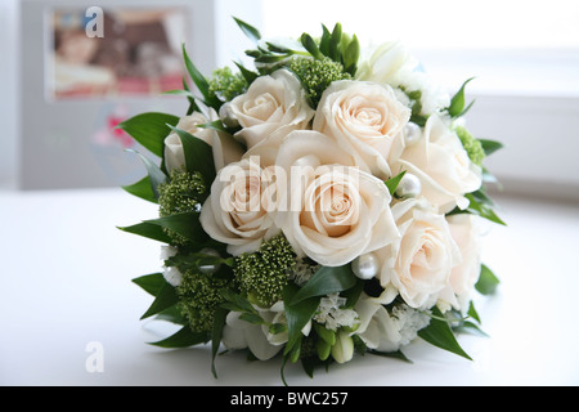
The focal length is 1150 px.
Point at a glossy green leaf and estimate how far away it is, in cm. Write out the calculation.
Location: (183, 225)
Edge pixels: (146, 220), (206, 234)
Apparent size = sqrt((206 - 146)^2 + (234 - 220)^2) = 62 px
Actual size ≈ 4.0 cm
Distance = focal length * actual size / apparent size = 1150 * 4.0 / 62 = 74.2 cm
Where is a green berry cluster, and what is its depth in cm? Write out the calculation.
Location: (180, 197)
Edge pixels: (171, 238), (188, 173)
Apparent size = sqrt((188 - 171)^2 + (238 - 173)^2) = 67 px
Actual size ≈ 4.5 cm
Distance = focal length * actual size / apparent size = 1150 * 4.5 / 67 = 77.2 cm
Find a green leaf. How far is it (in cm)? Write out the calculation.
Location: (296, 314)
Edge pixels: (287, 353), (299, 287)
Apparent size = sqrt((299 - 287)^2 + (353 - 287)^2) = 67 px
Actual size ≈ 4.2 cm
Distance = focal length * actual size / apparent size = 1150 * 4.2 / 67 = 72.1 cm
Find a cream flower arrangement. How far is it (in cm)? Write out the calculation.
Location: (315, 205)
Edge pixels: (125, 187), (503, 223)
Apparent size = sqrt((503 - 125)^2 + (223 - 187)^2) = 380 px
Actual size ≈ 24.7 cm
Distance = focal length * actual size / apparent size = 1150 * 24.7 / 380 = 74.8 cm
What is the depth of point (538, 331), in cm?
83.4
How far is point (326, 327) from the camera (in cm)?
73.3
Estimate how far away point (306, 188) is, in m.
0.708
